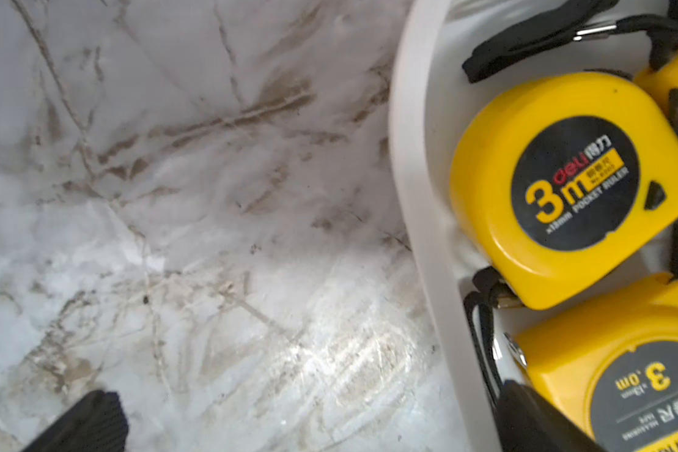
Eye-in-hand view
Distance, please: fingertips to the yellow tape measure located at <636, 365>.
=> 94 millimetres.
